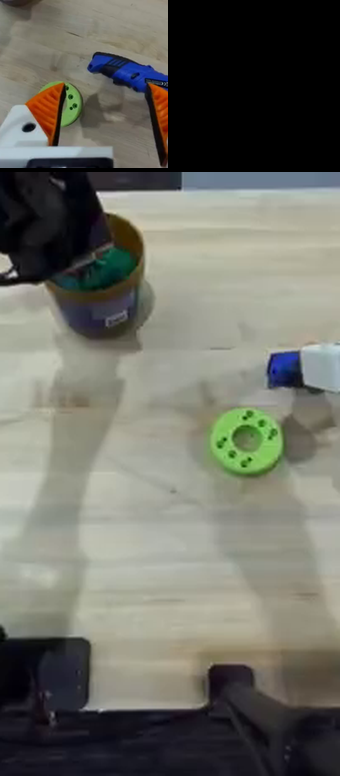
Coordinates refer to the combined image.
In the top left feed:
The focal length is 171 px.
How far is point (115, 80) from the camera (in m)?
0.31
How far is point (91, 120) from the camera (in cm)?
32.7
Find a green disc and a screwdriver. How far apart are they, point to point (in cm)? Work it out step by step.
Green disc: at (69, 102), depth ~ 31.7 cm
Screwdriver: at (141, 77), depth ~ 29.0 cm
Difference in the image plane ~ 13.6 cm
Depth difference = 31.7 - 29.0 = 2.7 cm
Straight-line distance = sqrt(difference in the image plane**2 + depth difference**2) = sqrt(13.6**2 + 2.7**2) = 13.9 cm
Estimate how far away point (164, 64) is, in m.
0.34
